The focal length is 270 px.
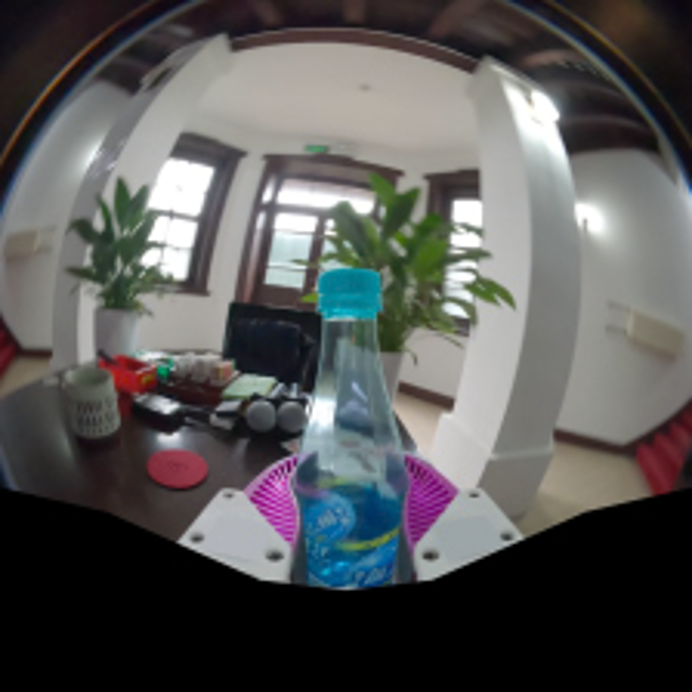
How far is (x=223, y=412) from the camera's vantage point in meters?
0.419

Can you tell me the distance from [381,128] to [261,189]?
1.731 metres

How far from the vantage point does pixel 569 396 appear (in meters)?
2.110

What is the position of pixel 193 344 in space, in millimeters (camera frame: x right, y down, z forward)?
(-2020, 0, 3116)

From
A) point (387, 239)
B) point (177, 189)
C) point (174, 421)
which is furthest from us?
point (177, 189)

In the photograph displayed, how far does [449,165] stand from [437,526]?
384.4 centimetres

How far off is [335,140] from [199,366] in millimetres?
3685

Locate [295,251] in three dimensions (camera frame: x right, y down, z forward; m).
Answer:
(-0.711, -1.248, 3.445)

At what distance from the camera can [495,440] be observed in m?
0.943

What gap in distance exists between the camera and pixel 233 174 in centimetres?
281.6

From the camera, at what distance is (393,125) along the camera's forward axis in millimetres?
2308

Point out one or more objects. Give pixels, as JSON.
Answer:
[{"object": "blue-capped water bottle", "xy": [350, 434]}]

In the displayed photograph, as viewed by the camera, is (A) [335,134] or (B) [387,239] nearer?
(B) [387,239]

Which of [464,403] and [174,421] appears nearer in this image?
[174,421]

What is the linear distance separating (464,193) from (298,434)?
11.814 feet

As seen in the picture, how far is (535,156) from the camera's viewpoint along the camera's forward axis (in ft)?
2.527

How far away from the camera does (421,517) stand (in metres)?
0.078

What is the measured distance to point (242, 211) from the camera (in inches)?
119.46
